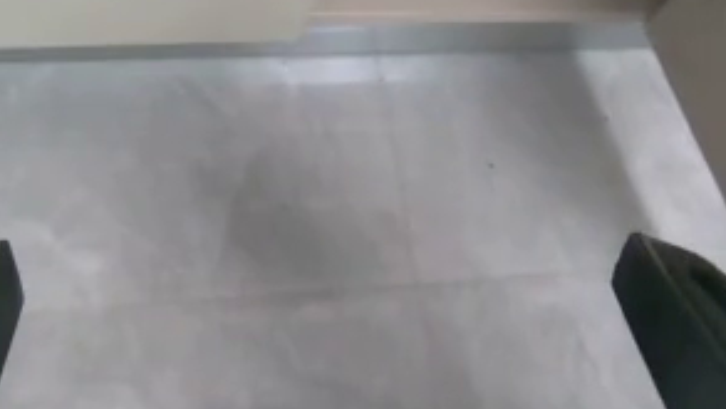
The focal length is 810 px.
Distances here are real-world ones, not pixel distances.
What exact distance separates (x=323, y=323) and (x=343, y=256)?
7.6cm

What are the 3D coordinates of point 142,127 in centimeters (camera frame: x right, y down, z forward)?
(-23.3, -8.0, 83.7)

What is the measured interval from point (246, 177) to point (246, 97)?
3.64 inches

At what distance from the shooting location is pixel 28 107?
0.81 m

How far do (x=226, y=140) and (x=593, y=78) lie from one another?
45.0 centimetres

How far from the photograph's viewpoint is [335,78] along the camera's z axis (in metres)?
0.92

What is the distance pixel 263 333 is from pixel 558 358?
31.7cm

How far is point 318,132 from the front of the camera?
2.930ft

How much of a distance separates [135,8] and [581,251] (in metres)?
0.54

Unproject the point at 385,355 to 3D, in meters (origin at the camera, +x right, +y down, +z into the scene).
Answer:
(0.020, 0.155, 0.822)

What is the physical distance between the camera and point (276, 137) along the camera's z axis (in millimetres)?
876

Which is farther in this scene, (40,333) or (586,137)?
(586,137)

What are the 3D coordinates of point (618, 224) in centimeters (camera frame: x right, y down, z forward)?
(28.1, 2.5, 94.7)

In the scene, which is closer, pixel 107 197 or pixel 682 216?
pixel 107 197

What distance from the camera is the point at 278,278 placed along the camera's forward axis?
2.693 ft

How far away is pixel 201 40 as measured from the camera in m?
0.78

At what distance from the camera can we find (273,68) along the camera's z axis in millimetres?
908

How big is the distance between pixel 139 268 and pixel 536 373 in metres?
0.43

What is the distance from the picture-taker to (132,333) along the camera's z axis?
0.76 meters

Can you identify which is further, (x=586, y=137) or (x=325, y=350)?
(x=586, y=137)

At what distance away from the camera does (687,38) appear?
0.86 meters
